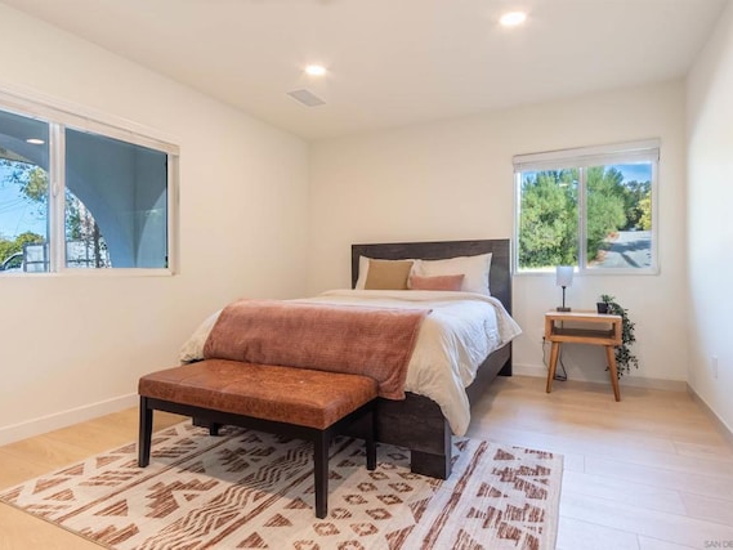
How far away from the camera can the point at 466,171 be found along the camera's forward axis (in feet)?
13.2

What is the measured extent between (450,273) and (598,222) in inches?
52.1

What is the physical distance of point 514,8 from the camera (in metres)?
2.34

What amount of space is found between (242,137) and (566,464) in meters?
3.52

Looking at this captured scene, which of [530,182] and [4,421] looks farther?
[530,182]

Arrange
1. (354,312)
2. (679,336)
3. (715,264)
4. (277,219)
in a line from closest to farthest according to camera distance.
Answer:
(354,312) < (715,264) < (679,336) < (277,219)

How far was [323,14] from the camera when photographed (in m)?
2.38

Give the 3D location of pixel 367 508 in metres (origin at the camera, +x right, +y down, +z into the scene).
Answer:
(0.00, 0.90, 1.64)

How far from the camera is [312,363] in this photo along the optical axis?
207 cm

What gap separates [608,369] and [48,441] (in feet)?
12.6

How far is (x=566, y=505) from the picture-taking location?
1678 mm

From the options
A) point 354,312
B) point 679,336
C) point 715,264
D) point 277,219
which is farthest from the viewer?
point 277,219

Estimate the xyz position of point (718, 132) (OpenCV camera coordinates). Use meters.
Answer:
(2.03, -0.82, 2.48)

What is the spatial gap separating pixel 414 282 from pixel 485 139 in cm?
150

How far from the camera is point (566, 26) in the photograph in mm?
2525

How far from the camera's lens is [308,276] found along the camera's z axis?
4.83m

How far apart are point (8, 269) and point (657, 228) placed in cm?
446

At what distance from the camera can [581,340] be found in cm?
312

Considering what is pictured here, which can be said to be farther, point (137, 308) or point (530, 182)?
point (530, 182)

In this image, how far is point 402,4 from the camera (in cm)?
229

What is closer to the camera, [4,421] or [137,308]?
[4,421]

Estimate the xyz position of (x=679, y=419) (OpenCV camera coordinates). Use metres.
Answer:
(1.94, 0.89, 2.66)

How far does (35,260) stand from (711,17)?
416 centimetres
